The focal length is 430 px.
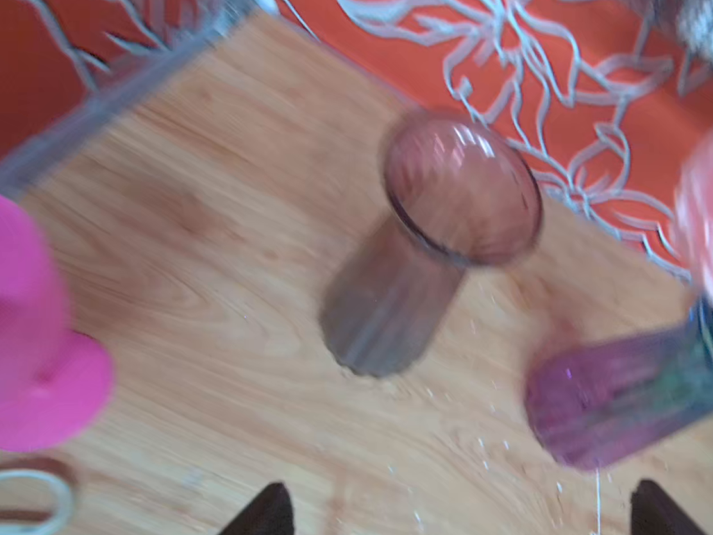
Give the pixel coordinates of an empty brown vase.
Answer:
(433, 234)

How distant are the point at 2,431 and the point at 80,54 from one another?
1.020 ft

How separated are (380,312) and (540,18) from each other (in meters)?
0.357

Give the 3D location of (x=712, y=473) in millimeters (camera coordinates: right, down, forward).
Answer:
(405, 223, 417)

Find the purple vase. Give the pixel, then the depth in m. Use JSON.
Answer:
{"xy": [619, 394], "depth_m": 0.300}

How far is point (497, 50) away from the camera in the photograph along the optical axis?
1.569ft

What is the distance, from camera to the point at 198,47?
52.3 centimetres

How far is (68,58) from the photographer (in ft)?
1.497

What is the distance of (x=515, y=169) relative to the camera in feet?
0.809

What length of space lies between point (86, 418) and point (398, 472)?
22.3cm

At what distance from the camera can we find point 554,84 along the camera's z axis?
470 millimetres

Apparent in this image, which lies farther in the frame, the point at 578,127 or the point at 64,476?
the point at 578,127

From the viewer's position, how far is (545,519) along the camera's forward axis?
366 mm

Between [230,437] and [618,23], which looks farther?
[618,23]

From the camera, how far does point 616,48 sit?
0.410 m

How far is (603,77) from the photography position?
0.437 m

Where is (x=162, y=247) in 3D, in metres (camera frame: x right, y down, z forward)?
(-0.154, -0.017, 0.410)

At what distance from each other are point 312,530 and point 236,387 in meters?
0.116

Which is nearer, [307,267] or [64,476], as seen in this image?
[64,476]
